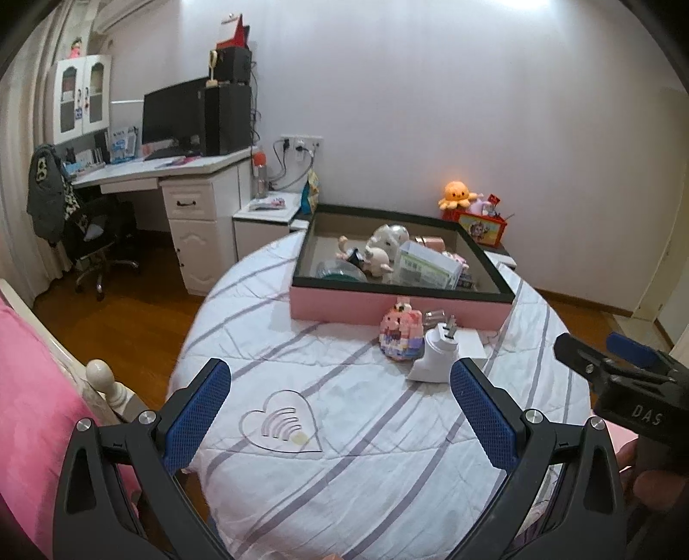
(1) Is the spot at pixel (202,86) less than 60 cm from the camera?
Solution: nope
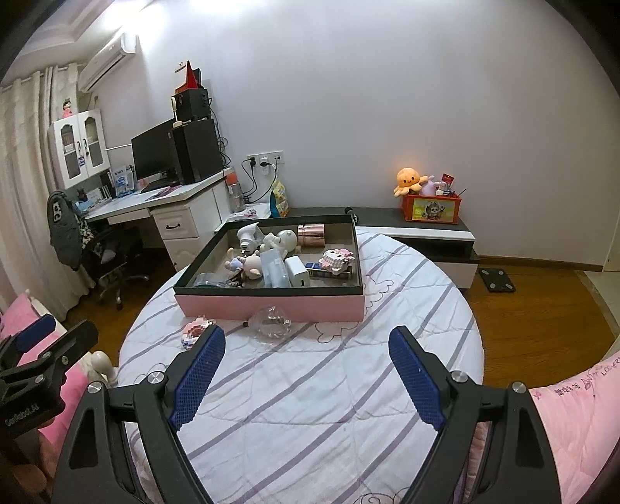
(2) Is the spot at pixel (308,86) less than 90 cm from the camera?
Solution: nope
